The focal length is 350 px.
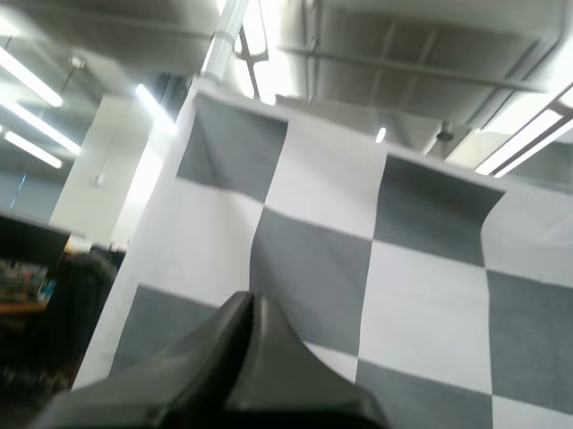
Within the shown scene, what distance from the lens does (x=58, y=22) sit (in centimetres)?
243.5

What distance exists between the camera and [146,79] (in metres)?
3.396

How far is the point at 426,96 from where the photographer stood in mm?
2514

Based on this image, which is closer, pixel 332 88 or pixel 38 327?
pixel 38 327

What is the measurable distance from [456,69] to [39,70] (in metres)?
3.645

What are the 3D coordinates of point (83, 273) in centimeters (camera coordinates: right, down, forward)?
(-106.0, 30.1, 174.9)

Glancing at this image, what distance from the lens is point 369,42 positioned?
2.188m

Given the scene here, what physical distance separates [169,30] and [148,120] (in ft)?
5.451

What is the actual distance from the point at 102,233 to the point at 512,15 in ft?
12.134

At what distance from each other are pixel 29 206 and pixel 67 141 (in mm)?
887

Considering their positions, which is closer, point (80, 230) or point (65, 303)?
point (65, 303)

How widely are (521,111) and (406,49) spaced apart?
1.006 metres

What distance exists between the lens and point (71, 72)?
3.378 m

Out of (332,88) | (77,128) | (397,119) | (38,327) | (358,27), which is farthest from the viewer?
(77,128)

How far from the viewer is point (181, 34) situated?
2312 millimetres

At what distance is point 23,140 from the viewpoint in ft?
12.672

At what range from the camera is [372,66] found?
2.359 m

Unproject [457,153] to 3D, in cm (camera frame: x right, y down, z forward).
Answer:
(162.5, -60.1, 343.3)

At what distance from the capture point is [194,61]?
2.523 m

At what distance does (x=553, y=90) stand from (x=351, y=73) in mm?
1310

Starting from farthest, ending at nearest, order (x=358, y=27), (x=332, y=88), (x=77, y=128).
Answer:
(x=77, y=128)
(x=332, y=88)
(x=358, y=27)

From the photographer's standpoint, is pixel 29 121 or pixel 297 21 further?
pixel 29 121

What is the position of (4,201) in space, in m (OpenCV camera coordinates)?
(-3.290, -0.140, 3.935)
